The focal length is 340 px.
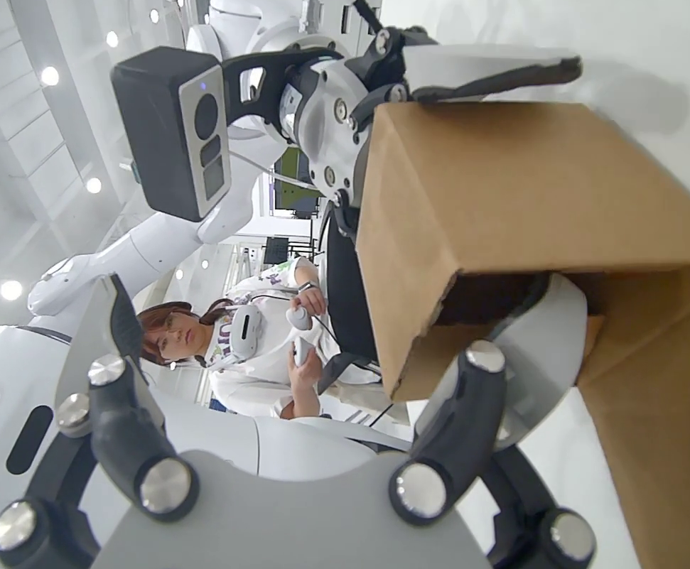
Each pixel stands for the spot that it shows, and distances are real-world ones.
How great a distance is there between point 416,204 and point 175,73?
4.21 inches

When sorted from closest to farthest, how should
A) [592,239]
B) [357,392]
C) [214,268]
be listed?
[592,239] → [357,392] → [214,268]

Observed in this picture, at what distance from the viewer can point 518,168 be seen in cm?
10.1

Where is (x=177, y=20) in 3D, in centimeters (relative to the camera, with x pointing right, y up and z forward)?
(-317.5, 501.8, 551.5)

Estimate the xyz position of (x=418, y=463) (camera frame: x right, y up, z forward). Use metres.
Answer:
(0.013, -0.032, 0.064)

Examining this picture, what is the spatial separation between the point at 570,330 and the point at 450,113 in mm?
81

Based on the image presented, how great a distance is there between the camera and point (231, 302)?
1058 mm

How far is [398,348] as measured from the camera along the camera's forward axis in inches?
4.63

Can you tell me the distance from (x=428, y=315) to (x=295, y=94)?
0.475 feet

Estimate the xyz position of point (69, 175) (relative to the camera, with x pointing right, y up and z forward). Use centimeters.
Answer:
(-393.1, 154.5, 423.1)

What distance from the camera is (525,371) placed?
8.3 cm

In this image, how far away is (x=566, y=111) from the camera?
0.12 m

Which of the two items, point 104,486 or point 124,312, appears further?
point 104,486

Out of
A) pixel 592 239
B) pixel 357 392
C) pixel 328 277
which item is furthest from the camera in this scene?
pixel 357 392

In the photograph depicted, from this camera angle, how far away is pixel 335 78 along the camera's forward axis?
0.15 m

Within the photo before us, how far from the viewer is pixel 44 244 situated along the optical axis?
4.05 meters

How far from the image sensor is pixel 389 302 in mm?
123

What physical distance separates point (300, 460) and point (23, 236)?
5.36 meters

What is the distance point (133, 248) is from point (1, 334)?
19.8 cm

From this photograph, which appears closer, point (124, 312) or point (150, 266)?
point (124, 312)

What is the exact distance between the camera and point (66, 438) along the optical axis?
0.07 meters

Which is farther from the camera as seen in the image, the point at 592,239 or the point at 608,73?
the point at 608,73

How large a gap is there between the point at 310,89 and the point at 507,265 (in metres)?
0.14
